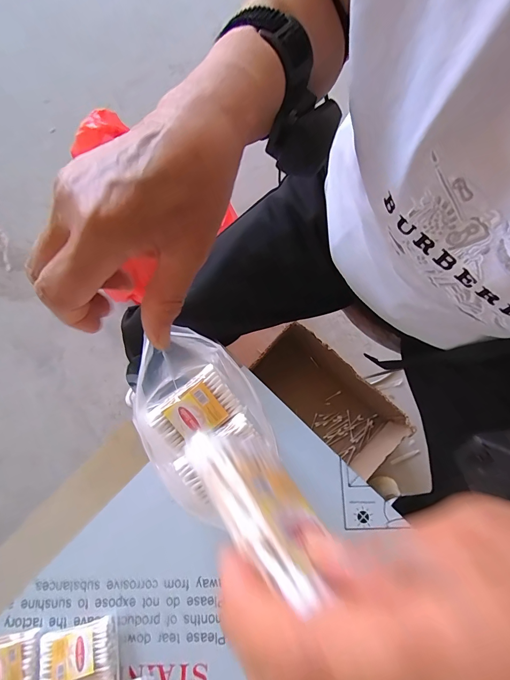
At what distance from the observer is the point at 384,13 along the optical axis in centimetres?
17.5

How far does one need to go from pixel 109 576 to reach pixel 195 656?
0.13m

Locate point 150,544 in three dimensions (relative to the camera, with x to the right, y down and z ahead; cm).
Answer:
(-12.8, 24.8, 39.9)

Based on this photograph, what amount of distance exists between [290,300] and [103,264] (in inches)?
12.30

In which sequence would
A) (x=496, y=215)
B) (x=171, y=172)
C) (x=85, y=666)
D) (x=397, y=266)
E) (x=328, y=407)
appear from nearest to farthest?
(x=171, y=172)
(x=496, y=215)
(x=397, y=266)
(x=85, y=666)
(x=328, y=407)

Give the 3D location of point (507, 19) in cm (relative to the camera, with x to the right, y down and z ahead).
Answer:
(10.1, -12.8, 13.9)

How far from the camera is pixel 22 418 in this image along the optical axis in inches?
32.15

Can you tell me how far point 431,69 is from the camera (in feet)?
0.55

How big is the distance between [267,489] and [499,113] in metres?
0.20

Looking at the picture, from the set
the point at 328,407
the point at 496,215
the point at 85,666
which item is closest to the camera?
the point at 496,215

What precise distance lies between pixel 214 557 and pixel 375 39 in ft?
1.60

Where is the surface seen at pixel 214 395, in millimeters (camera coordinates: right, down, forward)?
(-37, 50, 303)

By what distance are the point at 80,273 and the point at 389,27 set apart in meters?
0.20

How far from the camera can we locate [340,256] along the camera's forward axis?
1.239 ft

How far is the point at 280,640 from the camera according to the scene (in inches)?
3.24

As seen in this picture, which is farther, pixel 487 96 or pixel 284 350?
pixel 284 350

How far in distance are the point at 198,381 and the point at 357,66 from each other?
0.25m

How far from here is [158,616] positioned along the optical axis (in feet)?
1.25

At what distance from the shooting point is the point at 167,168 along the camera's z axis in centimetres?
14.8

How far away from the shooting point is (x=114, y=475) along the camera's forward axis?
1.321 feet

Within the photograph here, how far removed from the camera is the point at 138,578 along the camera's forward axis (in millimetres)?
391

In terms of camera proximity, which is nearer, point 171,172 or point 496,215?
point 171,172

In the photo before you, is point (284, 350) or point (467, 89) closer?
point (467, 89)
